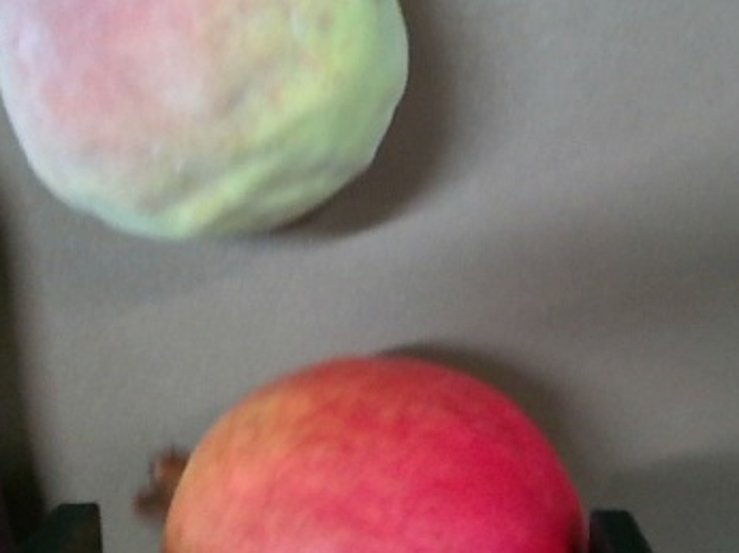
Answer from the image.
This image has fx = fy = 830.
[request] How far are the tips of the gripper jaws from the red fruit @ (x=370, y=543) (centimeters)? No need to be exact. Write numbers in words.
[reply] four centimetres
